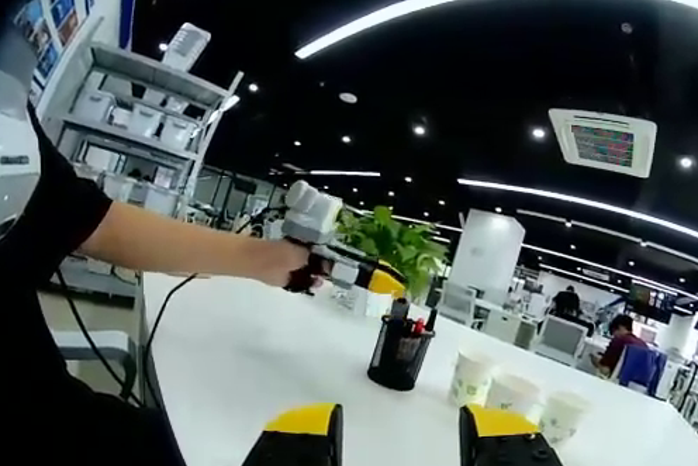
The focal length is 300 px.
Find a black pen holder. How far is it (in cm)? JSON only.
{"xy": [398, 355], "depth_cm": 43.3}
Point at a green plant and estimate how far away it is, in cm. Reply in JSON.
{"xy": [401, 245], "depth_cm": 86.0}
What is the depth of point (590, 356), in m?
2.415
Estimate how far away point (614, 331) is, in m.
2.151
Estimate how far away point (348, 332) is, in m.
0.659
